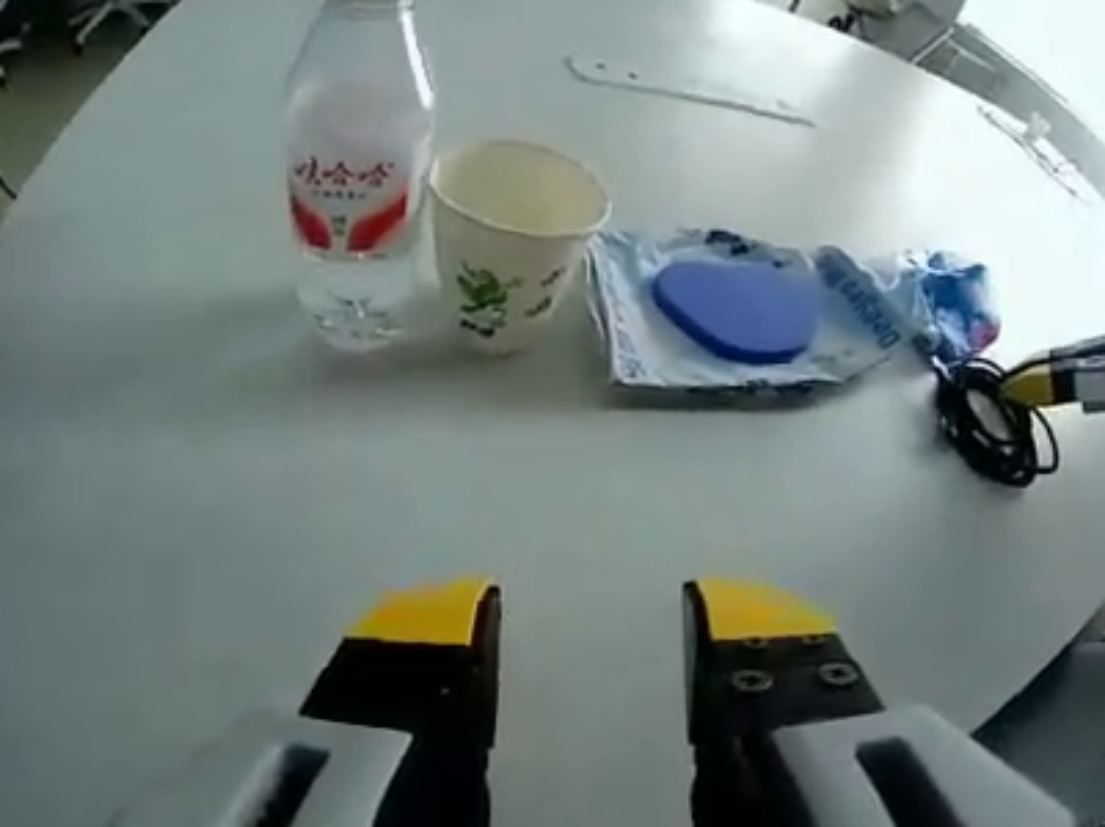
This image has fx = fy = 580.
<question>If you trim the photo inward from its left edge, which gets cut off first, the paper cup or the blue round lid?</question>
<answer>the paper cup</answer>
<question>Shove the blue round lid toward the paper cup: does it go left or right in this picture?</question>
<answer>left</answer>
